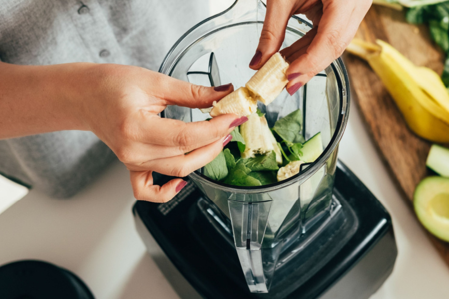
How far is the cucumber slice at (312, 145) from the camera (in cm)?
68.5
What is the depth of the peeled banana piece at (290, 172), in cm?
63.4
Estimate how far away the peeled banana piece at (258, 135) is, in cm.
66.8
